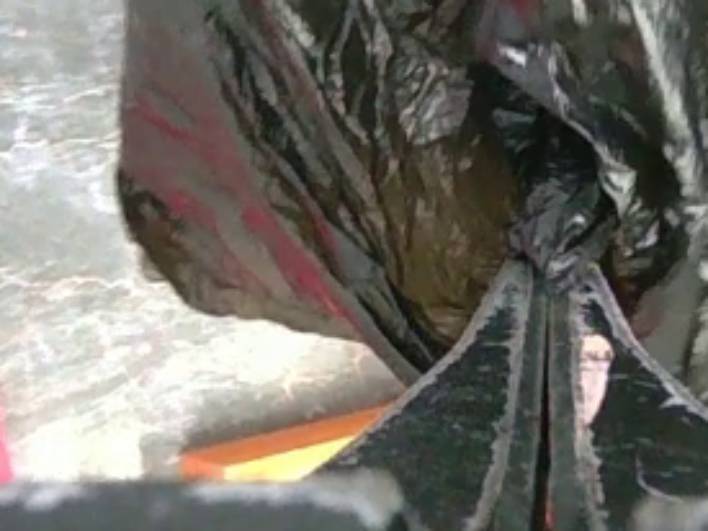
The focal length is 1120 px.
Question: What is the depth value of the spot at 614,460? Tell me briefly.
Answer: Around 3.1 in.

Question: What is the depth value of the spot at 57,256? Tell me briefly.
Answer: Around 16.4 in.

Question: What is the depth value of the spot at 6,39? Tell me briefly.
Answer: Around 16.2 in.

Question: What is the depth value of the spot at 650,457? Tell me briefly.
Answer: Around 3.2 in.

